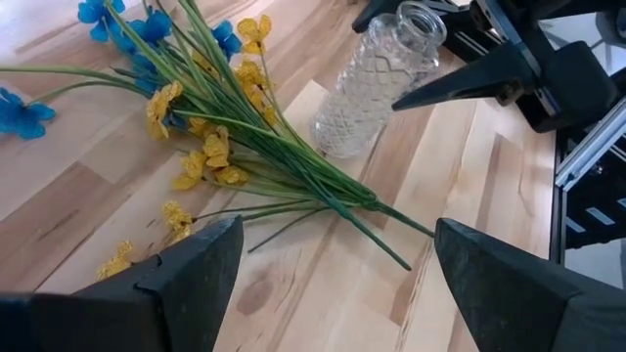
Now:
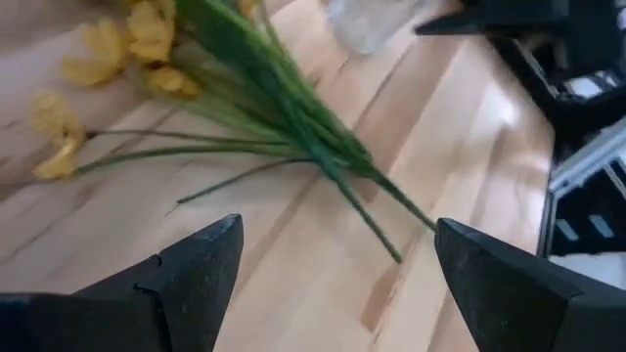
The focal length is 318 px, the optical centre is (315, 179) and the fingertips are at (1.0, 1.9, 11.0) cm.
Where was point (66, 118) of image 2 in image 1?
[184, 217]
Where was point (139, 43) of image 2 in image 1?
[211, 159]
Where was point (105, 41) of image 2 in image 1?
[194, 163]
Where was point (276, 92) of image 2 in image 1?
[297, 167]
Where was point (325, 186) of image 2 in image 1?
[345, 223]
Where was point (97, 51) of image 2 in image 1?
[190, 170]
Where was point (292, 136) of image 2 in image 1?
[313, 193]
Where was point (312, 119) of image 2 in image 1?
[325, 179]
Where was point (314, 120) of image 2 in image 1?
[327, 179]
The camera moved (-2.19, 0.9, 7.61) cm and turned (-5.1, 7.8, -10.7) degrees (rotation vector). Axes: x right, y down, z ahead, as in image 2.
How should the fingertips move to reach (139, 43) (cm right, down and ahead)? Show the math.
Same point in image 1: (211, 159)
Lens distortion: small
Corrected for the turn = (211, 159) rotated by (5.1, -7.8, 10.7) degrees = (168, 104)
Disparity in y = 104 - 43 = 61 px
Pixels from centre = 104 - 179 = -75 px
Depth = (focal length × move down - pixels from centre × move ahead) / disparity = (318 × 0.9 - (-75) × 7.61) / 61 = (286.2 - (-570.75)) / 61 = 856.95 / 61 = 14.0 cm
Right of the camera ≈ -7.9 cm
Down from the camera ≈ -6.1 cm
From the fingertips = (right, down, depth) - fingertips = (-7.9, -6.1, 14.0) - (1.0, 1.9, 11.0) = (-8.9, -8.0, 3.0) cm
Between the fingers? no
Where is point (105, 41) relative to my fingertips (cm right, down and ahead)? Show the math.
Same point in image 1: (194, 163)
Lens distortion: small
Corrected for the turn = (194, 163) rotated by (5.1, -7.8, 10.7) degrees = (148, 104)
Disparity in y = 104 - 41 = 63 px
Pixels from centre = 104 - 179 = -75 px
Depth = (focal length × move down - pixels from centre × move ahead) / disparity = (318 × 0.9 - (-75) × 7.61) / 63 = (286.2 - (-570.75)) / 63 = 856.95 / 63 = 13.6 cm
Right of the camera ≈ -9.1 cm
Down from the camera ≈ -6.0 cm
From the fingertips = (right, down, depth) - fingertips = (-9.1, -6.0, 13.6) - (1.0, 1.9, 11.0) = (-10.1, -7.9, 2.6) cm
Between the fingers? no
